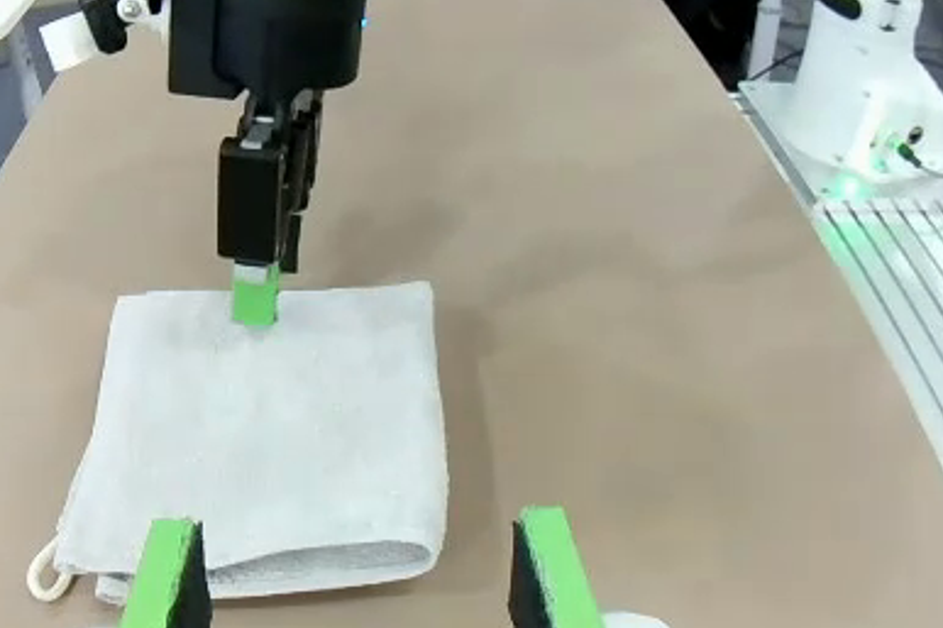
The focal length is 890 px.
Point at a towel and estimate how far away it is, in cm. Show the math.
Position in the image: (294, 433)
Edge pixels: (86, 450), (443, 436)
Size in pixels = sqrt((443 - 86)**2 + (450 - 436)**2) = 357 px
Actual size ~ 18.2 cm
Distance = focal length * actual size / size in pixels = 890 * 18.2 / 357 = 45.4 cm
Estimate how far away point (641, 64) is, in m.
0.722
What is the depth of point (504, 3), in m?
0.832
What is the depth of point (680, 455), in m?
0.413
